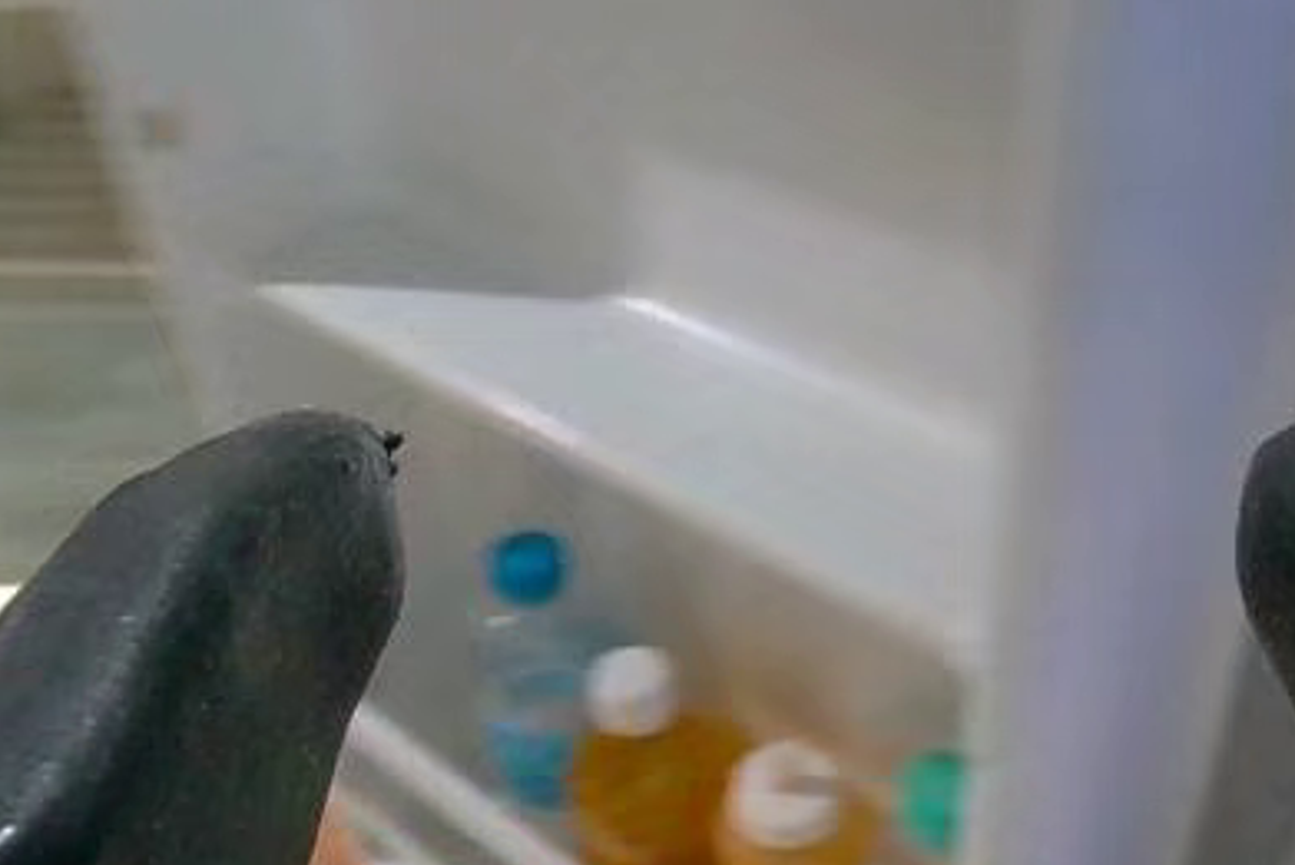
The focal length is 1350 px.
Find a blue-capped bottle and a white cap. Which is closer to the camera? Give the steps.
Blue-capped bottle: at (528, 644), depth: about 52.2 cm
White cap: at (786, 783), depth: about 47.1 cm
Compare the depths: 47.1 < 52.2
Closer to the camera: white cap
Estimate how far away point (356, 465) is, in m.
0.091
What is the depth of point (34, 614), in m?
0.066
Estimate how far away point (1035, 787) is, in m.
0.310
